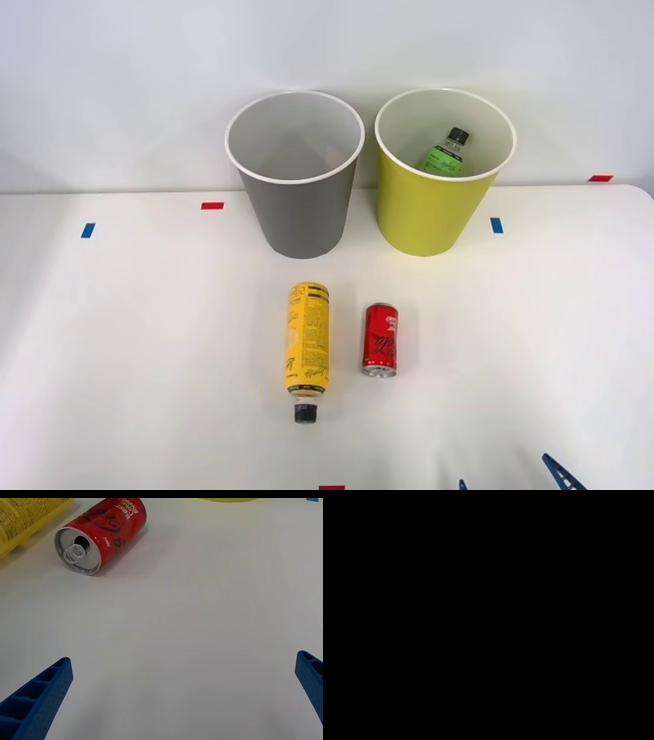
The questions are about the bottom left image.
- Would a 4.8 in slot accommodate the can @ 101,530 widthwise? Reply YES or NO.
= YES.
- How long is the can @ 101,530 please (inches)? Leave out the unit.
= 4.3
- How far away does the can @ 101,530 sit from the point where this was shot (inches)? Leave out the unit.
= 11.4
